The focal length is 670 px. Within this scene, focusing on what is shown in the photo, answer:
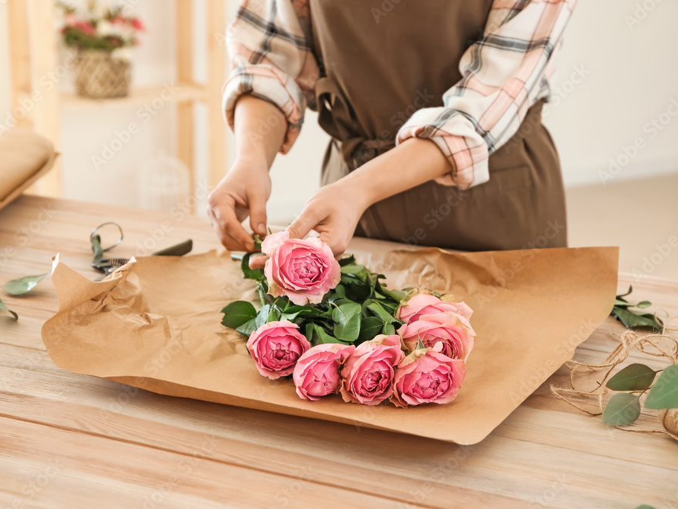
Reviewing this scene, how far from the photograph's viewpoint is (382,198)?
956 mm

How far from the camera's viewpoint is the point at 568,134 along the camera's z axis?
13.8ft

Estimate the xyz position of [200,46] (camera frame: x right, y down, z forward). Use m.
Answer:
(-0.65, -0.97, 3.12)

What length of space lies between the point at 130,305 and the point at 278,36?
595 millimetres

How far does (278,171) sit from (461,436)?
298cm

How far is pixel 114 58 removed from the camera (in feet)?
8.27

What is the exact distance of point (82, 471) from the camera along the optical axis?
0.57 meters

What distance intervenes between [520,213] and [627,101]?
11.6ft

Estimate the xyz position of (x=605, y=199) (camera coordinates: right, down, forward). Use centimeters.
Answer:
(166, -34, 416)

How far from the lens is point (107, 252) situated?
1.06 m

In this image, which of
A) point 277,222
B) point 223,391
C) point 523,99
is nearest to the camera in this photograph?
point 223,391

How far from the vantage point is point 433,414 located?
2.07ft

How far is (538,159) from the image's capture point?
3.88ft

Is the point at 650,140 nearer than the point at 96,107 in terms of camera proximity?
No

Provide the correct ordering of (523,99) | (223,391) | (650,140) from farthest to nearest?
1. (650,140)
2. (523,99)
3. (223,391)

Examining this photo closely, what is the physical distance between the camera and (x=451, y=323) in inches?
25.9

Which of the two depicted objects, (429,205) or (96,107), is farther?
(96,107)

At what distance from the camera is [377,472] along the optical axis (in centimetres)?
58

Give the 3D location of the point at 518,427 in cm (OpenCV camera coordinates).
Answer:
(18, 17, 66)

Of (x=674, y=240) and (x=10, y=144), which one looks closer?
(x=10, y=144)

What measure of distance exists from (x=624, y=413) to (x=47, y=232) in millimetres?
935

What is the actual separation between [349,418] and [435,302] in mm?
158

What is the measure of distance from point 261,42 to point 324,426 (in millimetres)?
768
